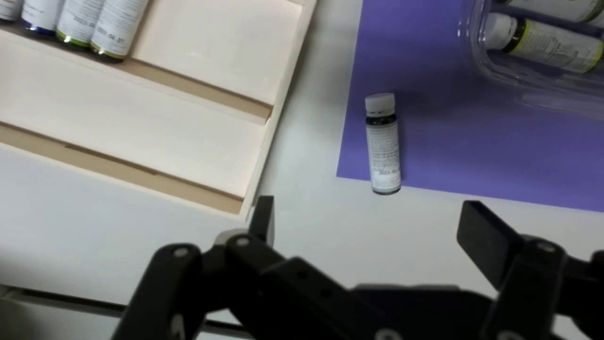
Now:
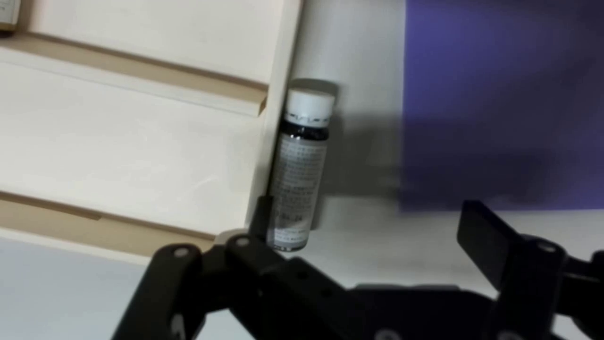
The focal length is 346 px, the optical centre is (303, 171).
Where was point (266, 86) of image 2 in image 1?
[271, 106]
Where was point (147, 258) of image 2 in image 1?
[189, 200]
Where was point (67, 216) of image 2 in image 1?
[138, 171]
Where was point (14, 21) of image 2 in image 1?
[125, 53]
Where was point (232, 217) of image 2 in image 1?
[241, 182]
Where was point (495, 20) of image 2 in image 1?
[406, 83]
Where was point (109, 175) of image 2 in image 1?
[167, 148]
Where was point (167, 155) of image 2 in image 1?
[206, 139]
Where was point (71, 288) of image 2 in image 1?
[131, 218]
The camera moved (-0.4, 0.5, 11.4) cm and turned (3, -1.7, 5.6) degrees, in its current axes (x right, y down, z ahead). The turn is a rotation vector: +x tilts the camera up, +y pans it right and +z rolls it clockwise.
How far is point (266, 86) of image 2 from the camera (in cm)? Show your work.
Same point in image 1: (271, 106)
Lens distortion: small
Corrected for the turn = (271, 106) rotated by (-3, 1.7, -5.6) degrees = (276, 128)
Parallax in y = 128 - 86 = 42 px
Pixels from centre = 128 - 171 = -43 px
Depth = (focal length * move down - pixels from centre * move ahead) / parallax = (346 * 0.5 - (-43) * 11.4) / 42 = (173 - (-490.2)) / 42 = 663.2 / 42 = 15.8 cm
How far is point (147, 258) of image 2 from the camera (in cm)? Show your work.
Same point in image 1: (189, 200)
Lens distortion: small
Corrected for the turn = (189, 200) rotated by (-3, 1.7, -5.6) degrees = (204, 228)
Parallax in x = 204 - 147 = 57 px
Pixels from centre = 204 - 303 = -99 px
Depth = (focal length * move right - pixels from centre * move ahead) / parallax = (346 * (-0.4) - (-99) * 11.4) / 57 = (-138.4 - (-1128.6)) / 57 = 990.2 / 57 = 17.4 cm
